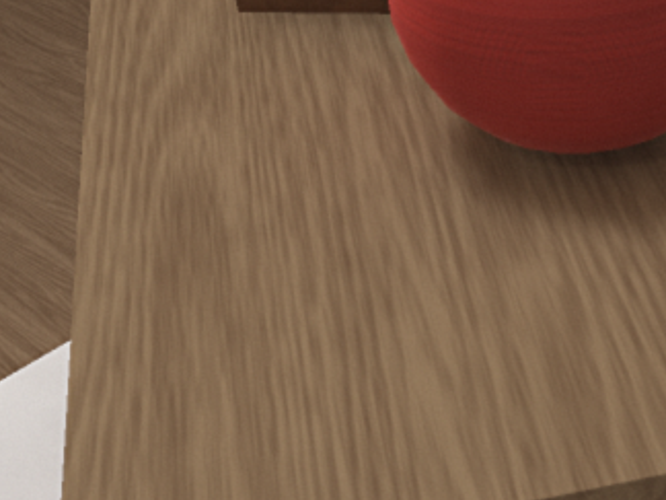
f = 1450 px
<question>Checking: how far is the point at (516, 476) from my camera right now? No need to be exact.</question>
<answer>21 cm.</answer>
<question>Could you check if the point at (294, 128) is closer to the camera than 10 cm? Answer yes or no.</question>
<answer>No.</answer>
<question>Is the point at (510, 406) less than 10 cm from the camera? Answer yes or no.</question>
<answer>No.</answer>
